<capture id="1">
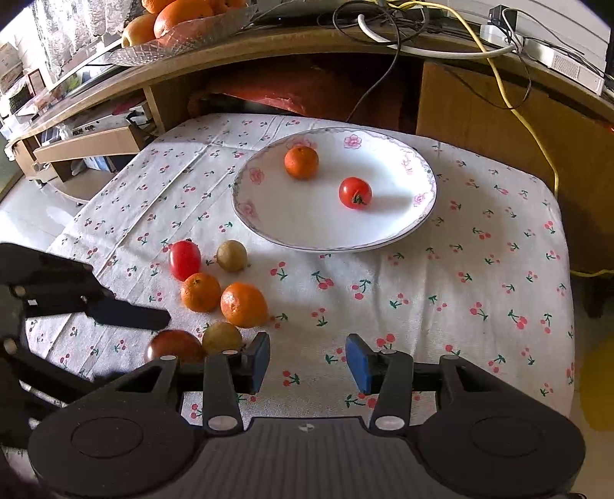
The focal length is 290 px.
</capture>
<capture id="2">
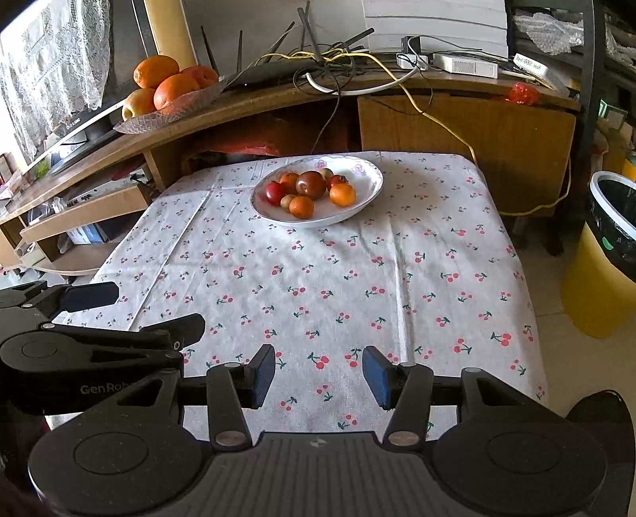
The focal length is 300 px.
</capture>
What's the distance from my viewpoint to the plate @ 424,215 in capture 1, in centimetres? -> Its depth is about 19.6cm.
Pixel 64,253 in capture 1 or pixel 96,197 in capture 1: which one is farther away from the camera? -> The farther one is pixel 96,197 in capture 1.
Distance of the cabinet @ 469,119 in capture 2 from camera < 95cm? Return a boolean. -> true
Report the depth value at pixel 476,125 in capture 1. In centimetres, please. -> Depth: 25.8cm.
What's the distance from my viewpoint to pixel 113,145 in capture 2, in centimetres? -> Somewhere near 50.3cm.
